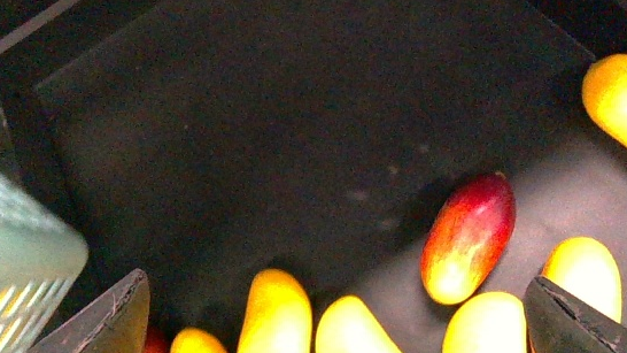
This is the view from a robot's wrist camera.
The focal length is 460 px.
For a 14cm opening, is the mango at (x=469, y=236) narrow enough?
Yes
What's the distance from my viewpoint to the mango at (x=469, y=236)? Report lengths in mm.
365mm
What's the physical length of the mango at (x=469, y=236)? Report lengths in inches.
4.9in
